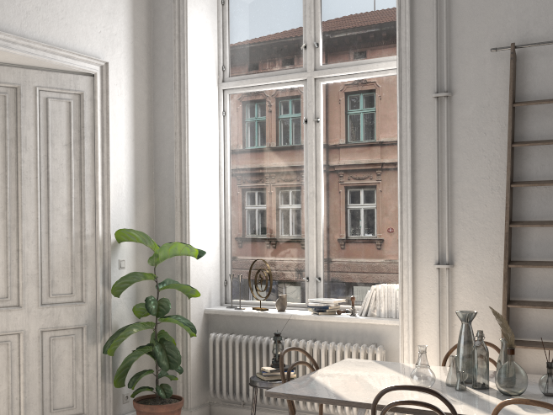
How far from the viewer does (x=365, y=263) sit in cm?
594

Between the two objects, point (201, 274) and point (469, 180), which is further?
point (201, 274)

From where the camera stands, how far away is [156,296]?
628 cm

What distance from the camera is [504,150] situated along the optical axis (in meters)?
4.96

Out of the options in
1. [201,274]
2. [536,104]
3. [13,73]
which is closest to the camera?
[536,104]

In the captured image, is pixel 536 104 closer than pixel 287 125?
Yes

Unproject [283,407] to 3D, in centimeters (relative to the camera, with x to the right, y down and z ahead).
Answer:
(5, 157, 585)

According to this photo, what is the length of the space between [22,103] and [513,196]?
11.4 ft

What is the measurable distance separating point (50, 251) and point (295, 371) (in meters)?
2.07

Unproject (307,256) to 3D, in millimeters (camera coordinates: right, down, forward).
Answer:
(255, 403, 6162)

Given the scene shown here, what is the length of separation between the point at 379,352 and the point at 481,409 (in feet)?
6.50

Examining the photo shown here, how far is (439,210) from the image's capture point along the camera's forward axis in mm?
5154

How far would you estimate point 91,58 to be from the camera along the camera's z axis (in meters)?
5.61

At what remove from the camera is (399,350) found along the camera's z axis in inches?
207

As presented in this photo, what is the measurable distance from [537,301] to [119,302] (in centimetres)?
310

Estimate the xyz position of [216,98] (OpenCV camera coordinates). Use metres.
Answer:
(-0.52, -0.96, 6.54)

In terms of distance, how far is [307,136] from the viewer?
6156mm

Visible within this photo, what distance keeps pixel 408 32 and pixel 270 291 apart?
227cm

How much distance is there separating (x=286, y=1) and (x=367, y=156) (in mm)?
1516

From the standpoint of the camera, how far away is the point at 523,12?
16.2 feet

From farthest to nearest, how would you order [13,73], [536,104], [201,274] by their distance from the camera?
[201,274] → [13,73] → [536,104]

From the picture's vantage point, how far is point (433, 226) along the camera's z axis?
17.0 ft

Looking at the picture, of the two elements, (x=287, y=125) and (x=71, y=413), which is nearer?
(x=71, y=413)
